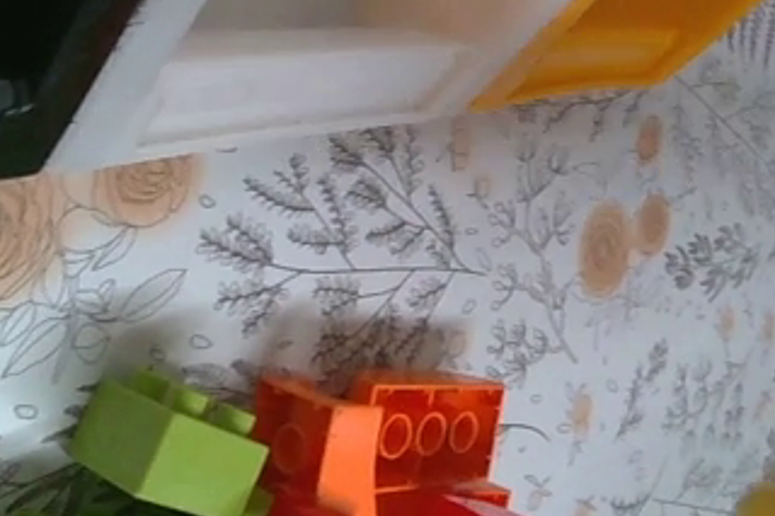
If one sentence says the green lego @ (175, 444) is not left of centre and another says the green lego @ (175, 444) is not right of centre, which sentence is wrong, the second or the first?
The first

Which side edge, right or left, could the green lego @ (175, 444) reach with the shorter sideways trip?
Left

